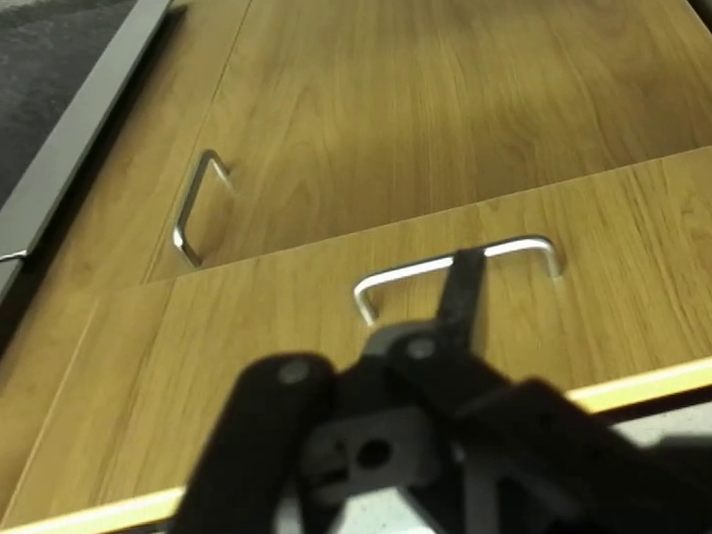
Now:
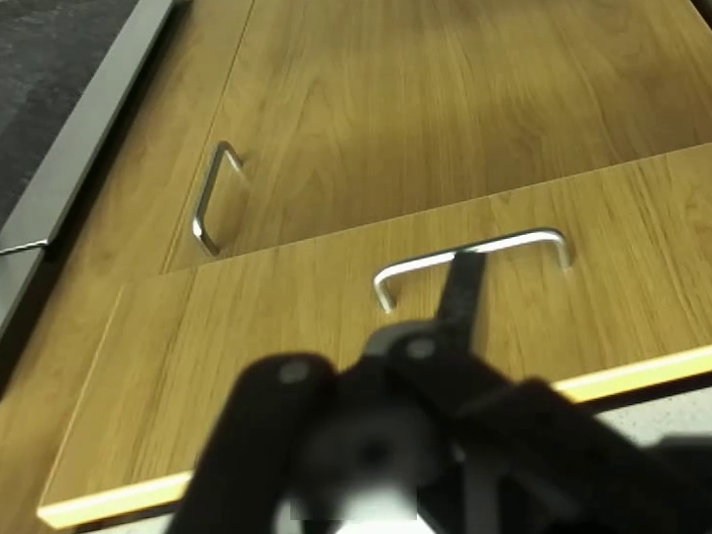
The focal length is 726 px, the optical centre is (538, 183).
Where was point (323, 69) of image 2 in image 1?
[314, 77]
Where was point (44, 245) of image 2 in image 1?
[22, 256]
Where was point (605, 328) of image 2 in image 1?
[596, 340]
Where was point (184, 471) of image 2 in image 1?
[155, 491]
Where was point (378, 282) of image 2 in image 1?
[359, 293]
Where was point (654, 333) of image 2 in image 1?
[647, 345]
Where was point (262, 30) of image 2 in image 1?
[255, 38]
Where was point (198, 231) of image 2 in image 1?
[179, 241]
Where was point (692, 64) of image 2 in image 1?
[691, 68]
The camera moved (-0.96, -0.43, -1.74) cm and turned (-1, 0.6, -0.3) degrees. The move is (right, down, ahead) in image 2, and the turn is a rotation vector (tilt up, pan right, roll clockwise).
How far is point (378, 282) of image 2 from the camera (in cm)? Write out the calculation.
Same point in image 1: (359, 293)
Lens distortion: small
Without the rotation = (359, 293) rotated by (1, -0.6, 0.3) degrees = (351, 279)
Parallax in x = 351 - 378 = -27 px
Pixels from centre = 351 - 538 = -187 px
Depth = (focal length * move right - pixels from centre * move ahead) / parallax = (726 * (-0.96) - (-187) * (-1.74)) / (-27) = (-696.96 - 325.38) / (-27) = -1022.34 / (-27) = 37.9 cm
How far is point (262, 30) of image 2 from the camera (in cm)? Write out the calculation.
Same point in image 1: (255, 38)
Lens distortion: small
Without the rotation = (255, 38) rotated by (1, -0.6, 0.3) degrees = (246, 23)
Parallax in x = 246 - 262 = -16 px
Pixels from centre = 246 - 538 = -292 px
Depth = (focal length * move right - pixels from centre * move ahead) / parallax = (726 * (-0.96) - (-292) * (-1.74)) / (-16) = (-696.96 - 508.08) / (-16) = -1205.04 / (-16) = 75.3 cm
